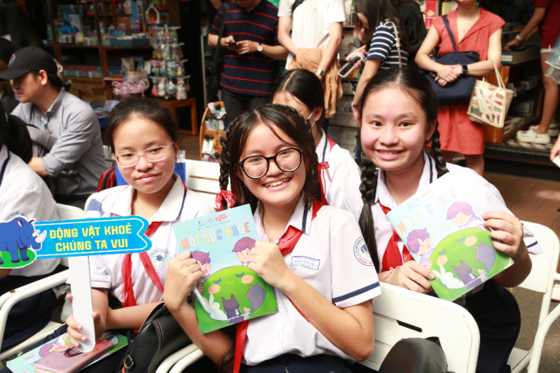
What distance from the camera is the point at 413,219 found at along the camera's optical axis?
121 cm

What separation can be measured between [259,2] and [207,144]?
1.29 metres

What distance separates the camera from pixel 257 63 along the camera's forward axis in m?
3.71

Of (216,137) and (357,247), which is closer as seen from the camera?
(357,247)

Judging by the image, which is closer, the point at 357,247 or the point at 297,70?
the point at 357,247

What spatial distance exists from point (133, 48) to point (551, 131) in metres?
5.19

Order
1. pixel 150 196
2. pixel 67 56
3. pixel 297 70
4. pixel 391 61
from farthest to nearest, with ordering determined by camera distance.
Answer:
pixel 67 56, pixel 391 61, pixel 297 70, pixel 150 196

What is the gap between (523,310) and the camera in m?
2.40

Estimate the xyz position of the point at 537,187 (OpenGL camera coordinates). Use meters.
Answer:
(2.31, -0.01, -3.92)

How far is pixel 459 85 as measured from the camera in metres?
2.86

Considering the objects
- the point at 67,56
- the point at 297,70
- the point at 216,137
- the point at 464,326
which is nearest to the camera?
the point at 464,326

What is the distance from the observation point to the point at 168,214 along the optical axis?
5.04 feet

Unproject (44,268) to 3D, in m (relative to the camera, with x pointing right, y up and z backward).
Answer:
(-0.99, -0.34, -1.83)

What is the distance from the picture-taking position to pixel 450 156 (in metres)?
3.35

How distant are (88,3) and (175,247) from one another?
5.72m

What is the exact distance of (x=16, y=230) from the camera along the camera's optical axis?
122cm

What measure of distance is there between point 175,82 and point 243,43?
236 cm

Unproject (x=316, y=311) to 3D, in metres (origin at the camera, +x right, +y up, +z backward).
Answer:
(0.09, -0.32, -1.11)

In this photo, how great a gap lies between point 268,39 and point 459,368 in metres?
3.11

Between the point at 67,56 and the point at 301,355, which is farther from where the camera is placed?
the point at 67,56

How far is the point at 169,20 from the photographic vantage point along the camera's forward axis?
577cm

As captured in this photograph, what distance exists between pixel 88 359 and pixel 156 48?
4829mm

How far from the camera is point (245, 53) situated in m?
3.65
